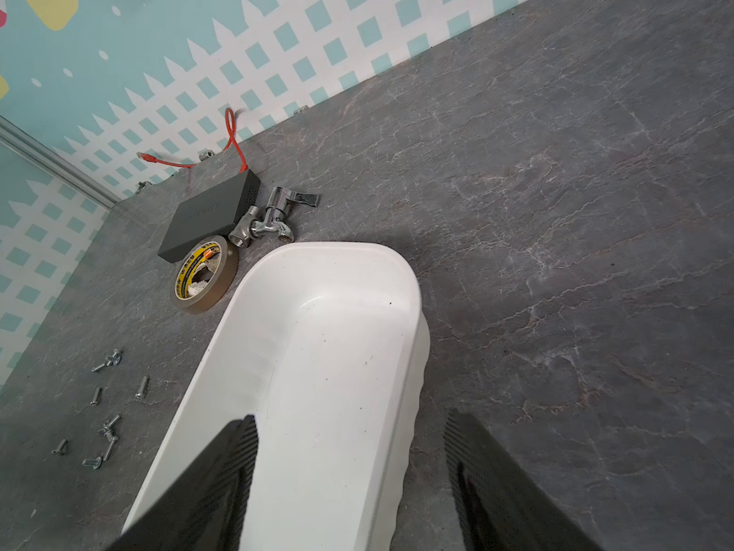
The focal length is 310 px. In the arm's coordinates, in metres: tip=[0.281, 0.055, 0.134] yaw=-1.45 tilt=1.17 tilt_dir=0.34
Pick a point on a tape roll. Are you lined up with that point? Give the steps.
Tape roll: pixel (208, 268)
Where the gripper would land if lowered vertically: (449, 479)
Offset right in the image ≈ -0.264 m
Offset up in the image ≈ 0.220 m
Image right, in the arm's axes = (cos(yaw), sin(yaw)) = (cos(-1.45), sin(-1.45)) = (0.121, -0.993)
Image up, in the arm's axes = (-sin(yaw), cos(yaw)) = (0.993, 0.121)
Move = offset right * image right + offset up * image up = -0.264 * (0.121, -0.993) + 0.220 * (0.993, 0.121) = (0.187, 0.289) m
New position = tip + move = (0.281, 0.055) + (0.187, 0.289) = (0.468, 0.344) m
Length of the move = sqrt(0.187^2 + 0.289^2) = 0.344 m
Lined up (within 0.02 m)? 0.344 >= 0.02, so no
